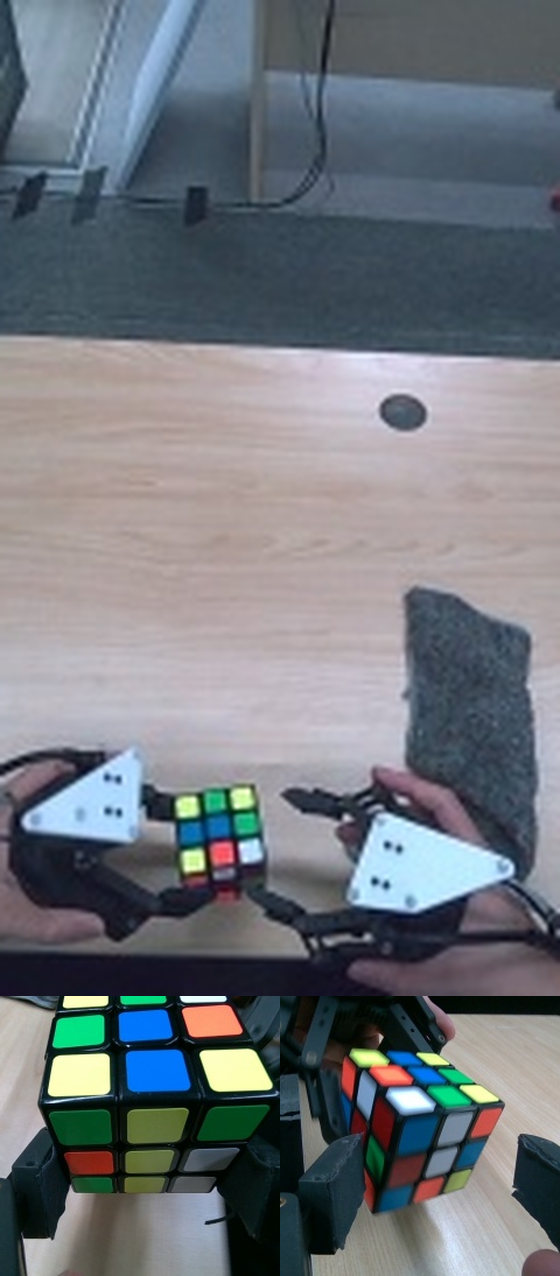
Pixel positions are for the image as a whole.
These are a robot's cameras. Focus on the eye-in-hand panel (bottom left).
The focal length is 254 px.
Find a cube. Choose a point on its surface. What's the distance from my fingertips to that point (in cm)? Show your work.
Where the fingertips would meet: pixel (139, 1140), depth ≈ 11.2 cm
Cube: pixel (150, 1095), depth ≈ 5.8 cm
Ahead = object depth − fingertip depth = 5.8 − 11.2 = -5.4 cm
Right of the fingertips ≈ -0.2 cm
Down from the fingertips ≈ -1.1 cm
Distance = √(ahead² + right² + down²) = √((-5.4)² + (-0.2)² + (-1.1)²) = 5.5 cm
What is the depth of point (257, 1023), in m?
0.100
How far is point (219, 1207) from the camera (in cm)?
14.3
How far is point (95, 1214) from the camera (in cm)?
13.1
